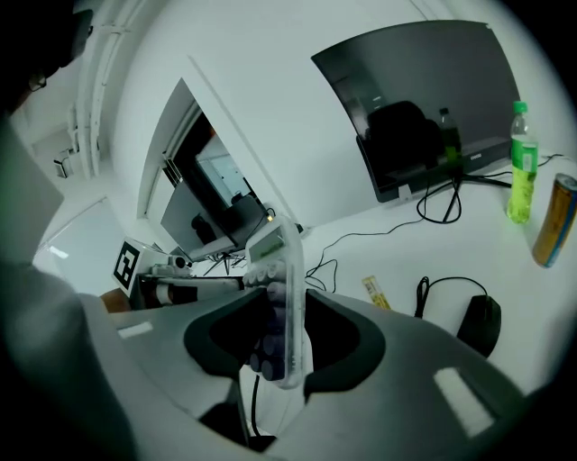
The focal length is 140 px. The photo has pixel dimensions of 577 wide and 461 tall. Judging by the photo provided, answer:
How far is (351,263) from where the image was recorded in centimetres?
31.8

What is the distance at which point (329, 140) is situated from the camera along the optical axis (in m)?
0.441

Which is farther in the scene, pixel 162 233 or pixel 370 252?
pixel 162 233

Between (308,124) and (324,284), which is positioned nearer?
(324,284)

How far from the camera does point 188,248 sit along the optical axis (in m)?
0.804

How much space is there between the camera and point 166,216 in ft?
2.161

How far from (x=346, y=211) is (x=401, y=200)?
0.221 metres

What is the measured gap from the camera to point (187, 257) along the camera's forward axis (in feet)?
3.946

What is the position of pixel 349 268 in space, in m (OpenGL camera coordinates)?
(0.149, -0.102, -0.308)

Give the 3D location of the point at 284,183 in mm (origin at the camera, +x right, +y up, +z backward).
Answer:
(-16, 191, -575)

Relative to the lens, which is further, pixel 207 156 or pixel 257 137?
pixel 207 156

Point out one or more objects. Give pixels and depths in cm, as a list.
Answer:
- calculator (281, 296): 9.9 cm

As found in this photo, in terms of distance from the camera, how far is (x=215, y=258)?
91.3 centimetres

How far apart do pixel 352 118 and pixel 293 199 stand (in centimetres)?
40.0

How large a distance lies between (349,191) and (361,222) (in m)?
0.156

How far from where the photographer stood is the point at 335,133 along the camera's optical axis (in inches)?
16.58

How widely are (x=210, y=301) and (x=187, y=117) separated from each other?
1.229 m

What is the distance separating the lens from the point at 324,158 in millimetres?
478
